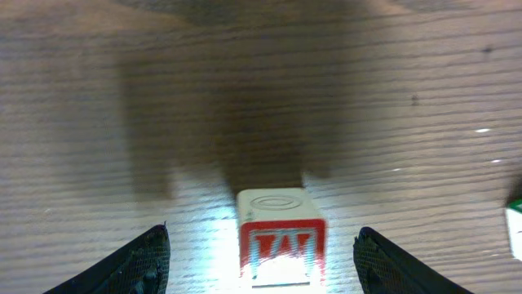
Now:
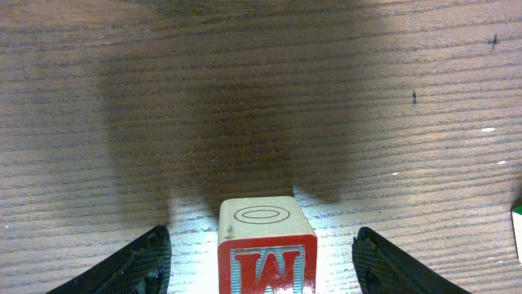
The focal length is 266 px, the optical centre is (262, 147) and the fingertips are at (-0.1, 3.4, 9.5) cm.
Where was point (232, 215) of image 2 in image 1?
[249, 203]
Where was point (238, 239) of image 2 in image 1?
[256, 222]
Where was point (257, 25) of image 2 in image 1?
[274, 34]
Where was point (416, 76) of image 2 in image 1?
[416, 81]
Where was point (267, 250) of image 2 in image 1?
[282, 232]
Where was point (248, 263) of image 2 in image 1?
[265, 243]
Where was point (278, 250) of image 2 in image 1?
[292, 232]
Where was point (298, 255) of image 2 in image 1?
[309, 237]
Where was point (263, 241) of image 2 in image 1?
[279, 224]
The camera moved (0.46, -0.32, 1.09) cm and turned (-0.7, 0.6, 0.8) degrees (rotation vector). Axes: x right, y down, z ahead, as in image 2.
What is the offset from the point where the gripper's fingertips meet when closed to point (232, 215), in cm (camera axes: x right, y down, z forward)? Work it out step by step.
Match in image 1: (249, 203)
Lens distortion: small
Corrected for the turn = (249, 203) rotated by (0.7, -0.6, -0.8) degrees = (247, 200)
Parallax in x = 247 - 232 = 15 px
Pixels from centre = 247 - 262 = -15 px
Depth = (focal length · move right - pixels from centre · move ahead) / parallax = (266 · 0.46 - (-15) · 1.09) / 15 = (122.36 - (-16.35)) / 15 = 138.71 / 15 = 9.2 cm
Right of the camera = (x - centre x) · depth / focal length = (232 - 262) · 9.2 / 266 = -1.0 cm
Down from the camera = (y - centre y) · depth / focal length = (215 - 147) · 9.2 / 266 = 2.4 cm
Offset = (right, down, depth) - fingertips = (-1.0, 2.4, 9.2) - (-0.1, 3.4, 9.5) = (-0.9, -1.0, -0.3) cm
Would closing now pinch that exact spot? maybe
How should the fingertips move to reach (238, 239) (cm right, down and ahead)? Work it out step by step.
Match in image 1: (256, 222)
Lens distortion: small
Corrected for the turn = (256, 222) rotated by (0.7, -0.6, -0.8) degrees = (254, 219)
Parallax in y = 219 - 239 = -20 px
Pixels from centre = 219 - 147 = 72 px
Depth = (focal length · move down - pixels from centre · move ahead) / parallax = (266 · (-0.32) - 72 · 1.09) / (-20) = (-85.12 - 78.48) / (-20) = -163.6 / (-20) = 8.2 cm
Right of the camera = (x - centre x) · depth / focal length = (238 - 262) · 8.2 / 266 = -0.7 cm
Down from the camera = (y - centre y) · depth / focal length = (239 - 147) · 8.2 / 266 = 2.8 cm
Offset = (right, down, depth) - fingertips = (-0.7, 2.8, 8.2) - (-0.1, 3.4, 9.5) = (-0.6, -0.6, -1.3) cm
Would closing now pinch that exact spot? maybe
